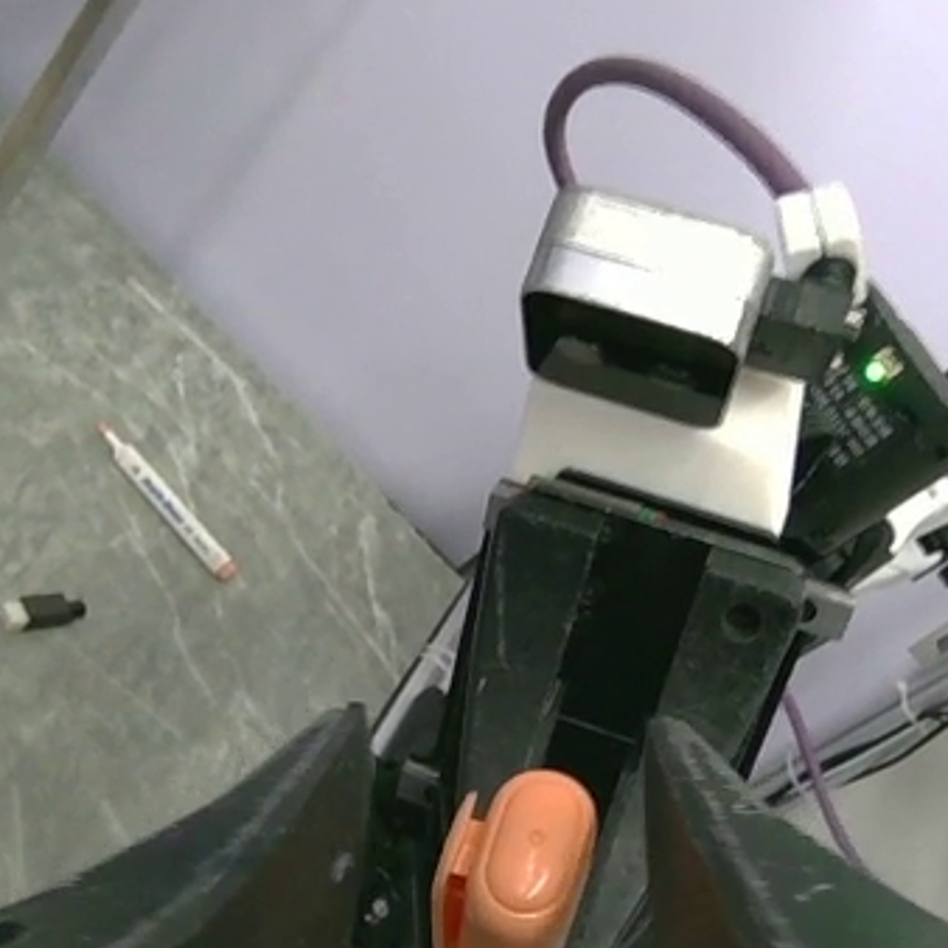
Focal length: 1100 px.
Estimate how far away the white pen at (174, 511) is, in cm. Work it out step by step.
Physical size ≈ 11.2 cm
Opposite edges: (102, 428), (230, 576)
Size in the image = sqrt((230 - 102)^2 + (576 - 428)^2) = 196 px
Depth = focal length * physical size / size in the image = 1100 * 11.2 / 196 = 62.9 cm
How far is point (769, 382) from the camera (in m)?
0.222
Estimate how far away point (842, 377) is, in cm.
27.1
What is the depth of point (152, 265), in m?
0.758
